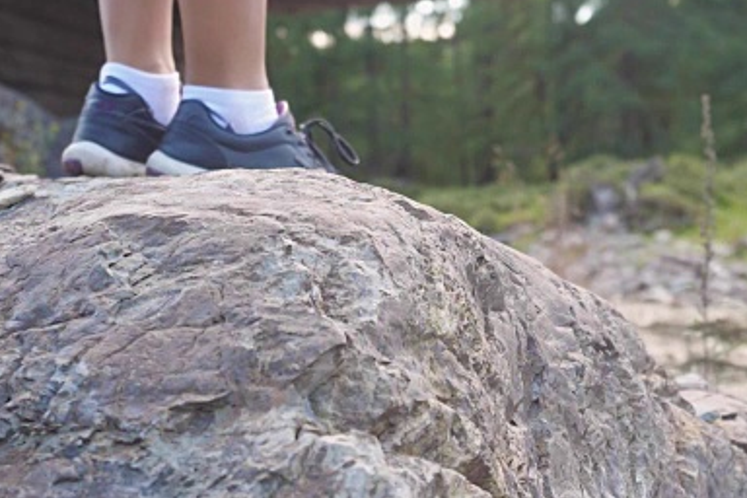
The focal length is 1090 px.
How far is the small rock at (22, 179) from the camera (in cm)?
203.3
